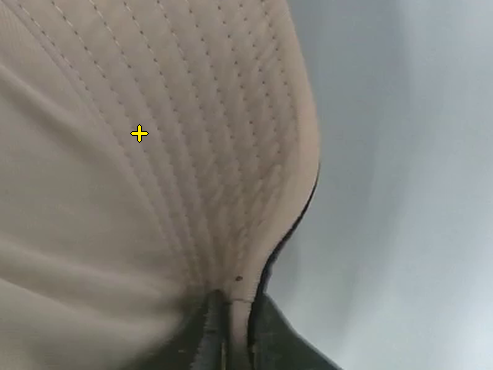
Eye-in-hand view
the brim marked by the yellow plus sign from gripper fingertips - 6.2 centimeters
